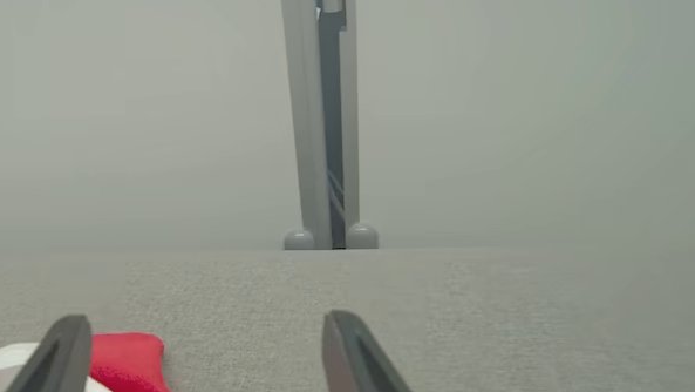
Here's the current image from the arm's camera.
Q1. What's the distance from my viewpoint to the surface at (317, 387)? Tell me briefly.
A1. The camera is 29.0 cm from the surface at (317, 387).

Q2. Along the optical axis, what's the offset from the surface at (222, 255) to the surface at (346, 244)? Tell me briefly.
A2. About 30.9 cm further away.

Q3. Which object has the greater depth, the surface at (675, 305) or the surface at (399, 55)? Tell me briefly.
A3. It's the surface at (399, 55).

